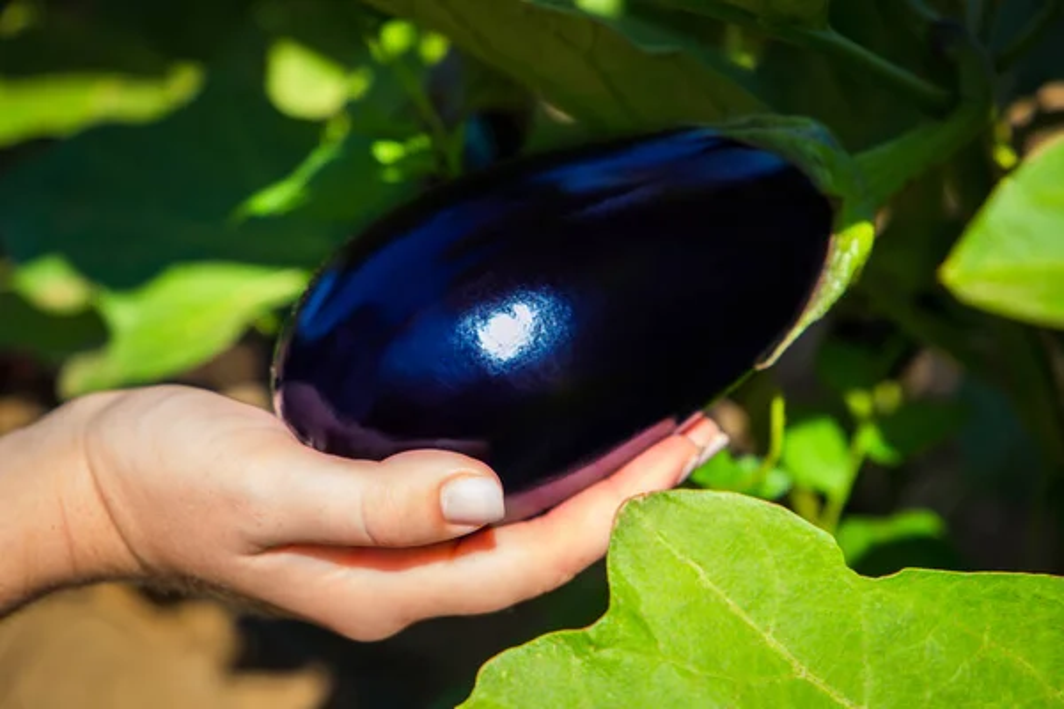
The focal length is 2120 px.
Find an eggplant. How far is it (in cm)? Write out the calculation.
Location: (555, 309)
Edge pixels: (279, 405), (832, 213)
Span in pixels = √((832 − 279)² + (405 − 213)²) = 585 px
True span ≈ 14.5 cm
Distance from the camera = focal length × true span ÷ span in pixels = 2120 × 14.5 ÷ 585 = 52.5 cm
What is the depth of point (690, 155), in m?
0.54
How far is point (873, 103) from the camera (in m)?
0.64
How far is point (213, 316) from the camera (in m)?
0.76
